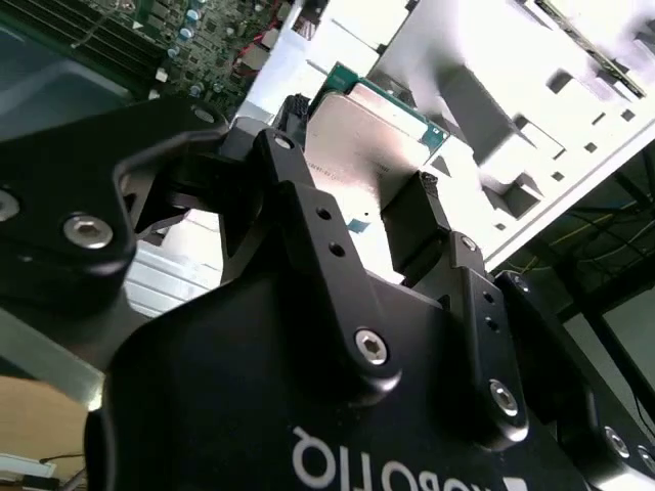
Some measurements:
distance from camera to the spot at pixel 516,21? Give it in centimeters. 32.6 cm
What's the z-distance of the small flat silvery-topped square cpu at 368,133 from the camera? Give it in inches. 5.9 in
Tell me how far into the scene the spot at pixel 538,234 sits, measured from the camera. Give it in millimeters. 1527 mm
